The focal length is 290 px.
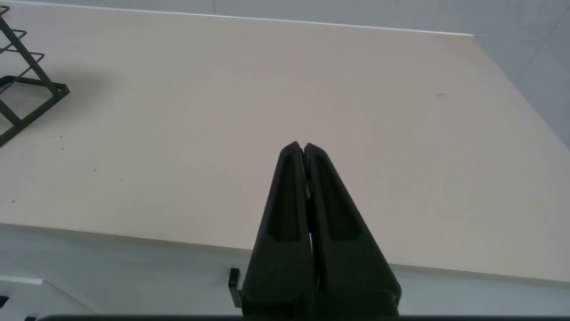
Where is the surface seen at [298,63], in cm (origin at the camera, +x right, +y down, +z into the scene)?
(2.8, -17.3, 52.0)

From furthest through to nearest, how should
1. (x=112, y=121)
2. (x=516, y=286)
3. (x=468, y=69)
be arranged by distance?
(x=468, y=69)
(x=112, y=121)
(x=516, y=286)

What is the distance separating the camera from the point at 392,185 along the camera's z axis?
35.9 cm

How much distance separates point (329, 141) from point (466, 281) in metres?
0.223

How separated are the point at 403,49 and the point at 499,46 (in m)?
0.355

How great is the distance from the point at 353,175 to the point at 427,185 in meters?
0.093

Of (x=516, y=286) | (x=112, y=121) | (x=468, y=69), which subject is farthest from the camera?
(x=468, y=69)

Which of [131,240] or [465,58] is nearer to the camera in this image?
[131,240]

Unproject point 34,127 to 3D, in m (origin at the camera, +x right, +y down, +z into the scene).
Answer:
(-0.341, -0.046, 0.395)

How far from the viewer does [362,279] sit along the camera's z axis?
6.4 cm

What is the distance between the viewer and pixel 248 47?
54.7cm

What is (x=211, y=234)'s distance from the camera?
308 millimetres

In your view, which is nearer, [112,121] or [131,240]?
[131,240]

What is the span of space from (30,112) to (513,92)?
771 mm

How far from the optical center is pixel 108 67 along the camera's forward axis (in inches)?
19.30

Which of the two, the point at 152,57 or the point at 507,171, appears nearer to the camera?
the point at 507,171

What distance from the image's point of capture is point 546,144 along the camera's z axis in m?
0.421

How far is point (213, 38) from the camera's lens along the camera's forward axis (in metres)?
0.563

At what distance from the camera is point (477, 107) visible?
0.468m

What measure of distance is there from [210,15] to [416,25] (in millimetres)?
482

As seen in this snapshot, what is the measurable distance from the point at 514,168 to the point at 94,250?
1.759 feet

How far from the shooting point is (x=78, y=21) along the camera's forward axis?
23.39 inches

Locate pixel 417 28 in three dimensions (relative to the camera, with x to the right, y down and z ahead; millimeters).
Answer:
(323, -317, 694)
